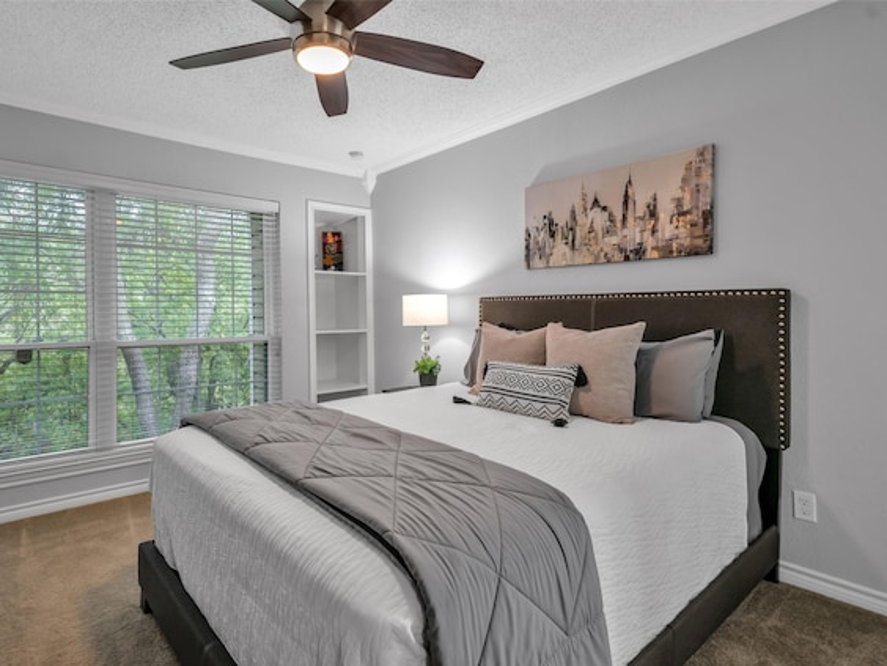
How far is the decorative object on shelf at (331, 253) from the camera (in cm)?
471.5
